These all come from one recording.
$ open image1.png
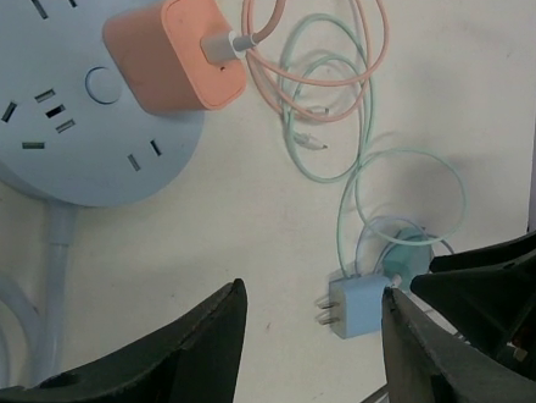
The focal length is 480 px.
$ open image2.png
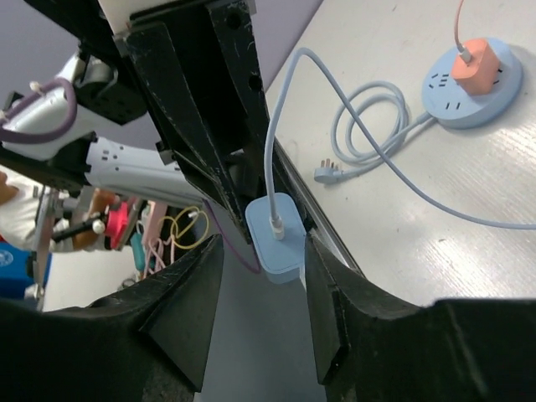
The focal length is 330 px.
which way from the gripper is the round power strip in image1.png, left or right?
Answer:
left
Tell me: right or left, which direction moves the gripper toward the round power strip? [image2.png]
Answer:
right
